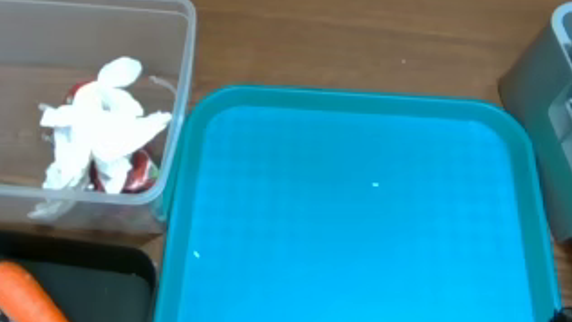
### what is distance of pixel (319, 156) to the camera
521 mm.

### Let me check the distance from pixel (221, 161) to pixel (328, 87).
127 mm.

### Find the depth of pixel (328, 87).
557 mm.

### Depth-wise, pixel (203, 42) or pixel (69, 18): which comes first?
Pixel (69, 18).

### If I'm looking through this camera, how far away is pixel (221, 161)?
514 mm.

